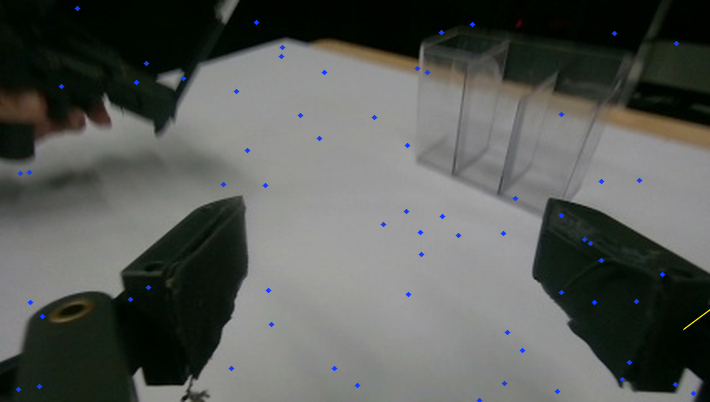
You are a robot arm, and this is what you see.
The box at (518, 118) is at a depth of 9.6 inches.
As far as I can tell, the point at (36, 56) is 8.8 inches from the camera.
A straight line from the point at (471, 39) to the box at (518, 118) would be 3.8 inches long.
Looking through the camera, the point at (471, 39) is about 11.8 inches away.
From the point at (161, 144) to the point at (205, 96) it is 5.1 inches.
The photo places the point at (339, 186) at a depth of 12.2 inches.
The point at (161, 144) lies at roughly 15.1 inches from the camera.
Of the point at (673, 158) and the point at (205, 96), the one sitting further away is the point at (205, 96).
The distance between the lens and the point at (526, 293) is 8.5 inches.
